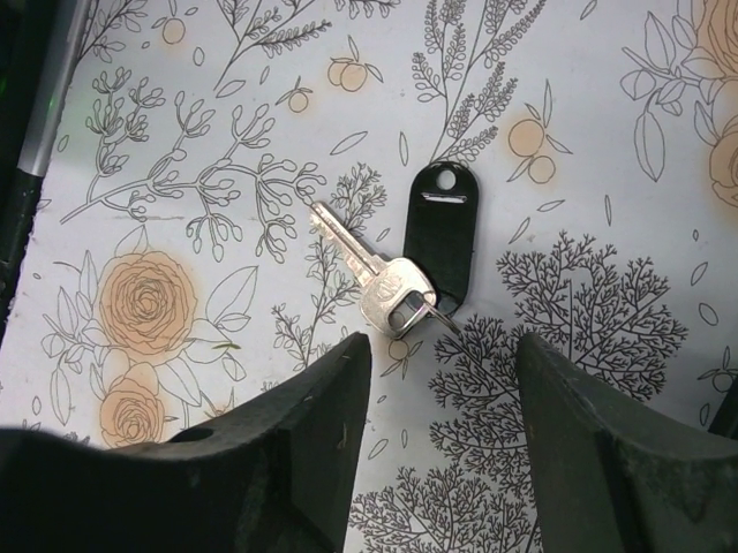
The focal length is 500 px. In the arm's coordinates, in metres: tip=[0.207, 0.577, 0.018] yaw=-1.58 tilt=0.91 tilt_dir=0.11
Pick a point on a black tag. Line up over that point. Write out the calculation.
Black tag: pixel (442, 212)
Going straight down, the gripper lands at: (446, 340)
Gap right in the picture: about 0.000 m
Gap up in the picture: about 0.040 m
Picture right, in the arm's axes = (cos(yaw), sin(yaw)) = (cos(-1.58), sin(-1.58)) = (-0.009, -1.000)
Picture up, in the arm's axes = (-sin(yaw), cos(yaw)) = (1.000, -0.009)
Move = gap right * picture right + gap up * picture up = 0.000 * (-0.009, -1.000) + 0.040 * (1.000, -0.009) = (0.040, 0.000) m
Target = tip + move = (0.207, 0.577) + (0.040, 0.000) = (0.247, 0.577) m
Distance to move = sqrt(0.040^2 + 0.000^2) = 0.040 m
Lined up to begin with (within 0.02 m)? 0.040 >= 0.02, so no
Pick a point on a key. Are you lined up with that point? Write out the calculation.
Key: pixel (391, 279)
Going straight down, the gripper lands at: (446, 340)
Gap right in the picture: about -0.017 m
Gap up in the picture: about 0.020 m
Picture right, in the arm's axes = (cos(yaw), sin(yaw)) = (cos(-1.58), sin(-1.58)) = (-0.009, -1.000)
Picture up, in the arm's axes = (-sin(yaw), cos(yaw)) = (1.000, -0.009)
Move = gap right * picture right + gap up * picture up = -0.017 * (-0.009, -1.000) + 0.020 * (1.000, -0.009) = (0.020, 0.017) m
Target = tip + move = (0.207, 0.577) + (0.020, 0.017) = (0.227, 0.594) m
Distance to move = sqrt(0.020^2 + 0.017^2) = 0.026 m
Lined up (within 0.02 m)? 0.026 >= 0.02, so no
